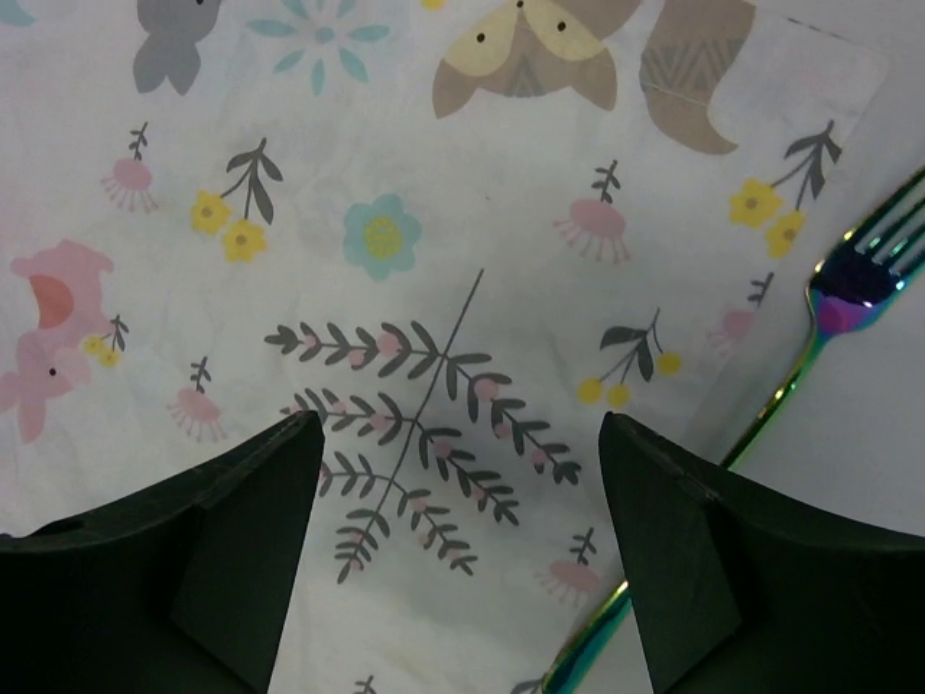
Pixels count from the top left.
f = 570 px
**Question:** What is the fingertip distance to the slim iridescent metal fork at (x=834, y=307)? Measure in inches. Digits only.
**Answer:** 4.7

